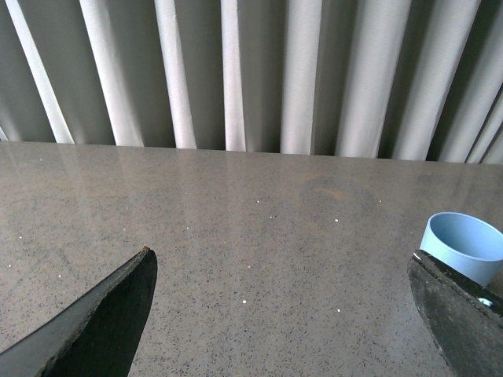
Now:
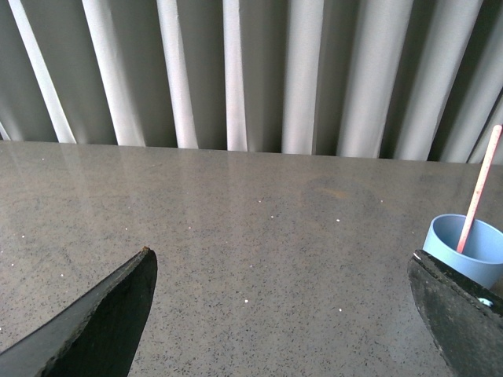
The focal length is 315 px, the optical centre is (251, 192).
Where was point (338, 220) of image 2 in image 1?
[336, 220]
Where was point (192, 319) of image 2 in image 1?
[190, 320]
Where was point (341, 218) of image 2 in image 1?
[339, 218]
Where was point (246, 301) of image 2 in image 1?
[244, 301]
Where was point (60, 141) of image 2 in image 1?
[58, 142]
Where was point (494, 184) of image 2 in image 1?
[493, 183]
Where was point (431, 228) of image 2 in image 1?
[428, 227]
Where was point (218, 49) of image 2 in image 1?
[217, 49]
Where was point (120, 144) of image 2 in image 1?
[118, 144]
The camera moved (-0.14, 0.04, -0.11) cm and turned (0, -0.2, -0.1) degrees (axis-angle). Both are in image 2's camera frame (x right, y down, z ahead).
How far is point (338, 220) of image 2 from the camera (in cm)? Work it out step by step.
Same point in image 1: (336, 220)
Lens distortion: small
Without the rotation = (336, 220) rotated by (0, 0.2, 0.1) degrees = (337, 220)
Parallax in x = 337 - 338 = -1 px, too small to triangulate
Depth by eye: about 52.3 cm
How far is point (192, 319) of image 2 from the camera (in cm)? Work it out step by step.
Same point in image 1: (190, 320)
Lens distortion: small
Without the rotation = (190, 320) rotated by (0, 0.2, 0.1) degrees = (191, 320)
Parallax in x = 191 - 192 = -1 px, too small to triangulate
Depth by eye: about 35.5 cm
